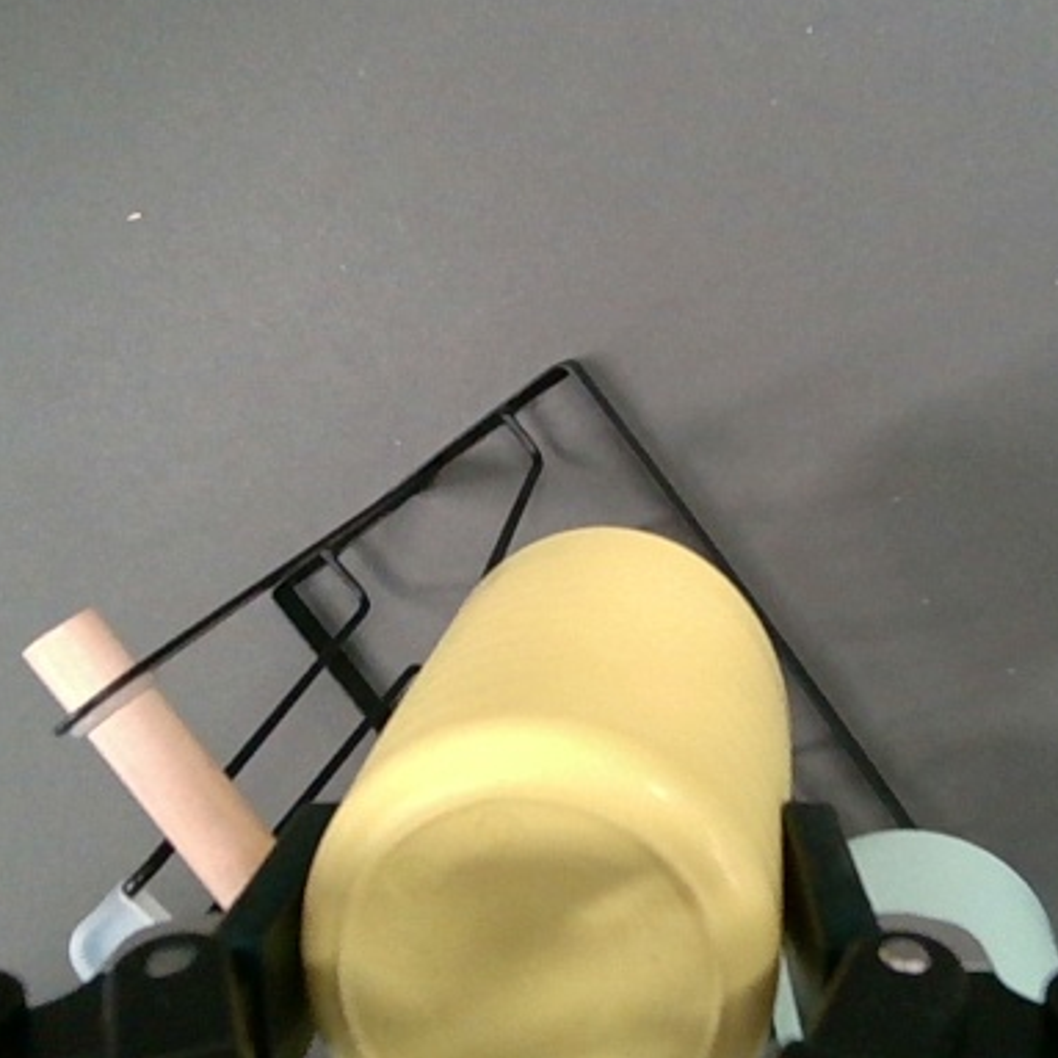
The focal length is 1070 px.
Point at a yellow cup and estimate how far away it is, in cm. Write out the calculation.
Location: (567, 849)
Edge pixels: (324, 838), (780, 838)
Size in pixels = 780 - 324 = 456 px
Real size ≈ 5.7 cm
Distance = focal length · real size / size in pixels = 1070 · 5.7 / 456 = 13.4 cm
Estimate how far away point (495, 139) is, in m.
0.328
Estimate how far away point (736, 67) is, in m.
0.313
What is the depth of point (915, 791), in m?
0.353
